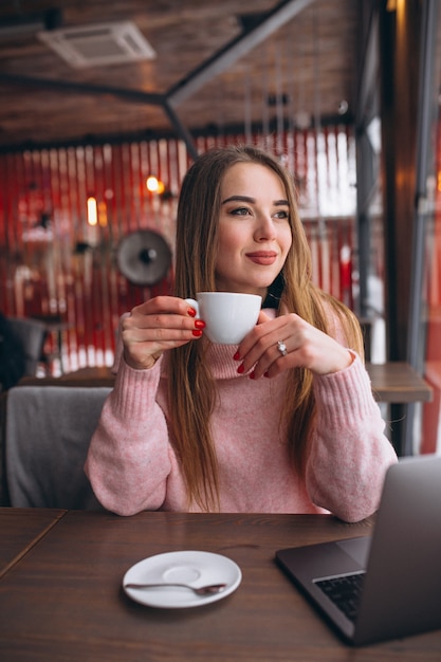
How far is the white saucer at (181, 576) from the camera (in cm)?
77.0
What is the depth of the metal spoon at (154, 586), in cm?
72.9
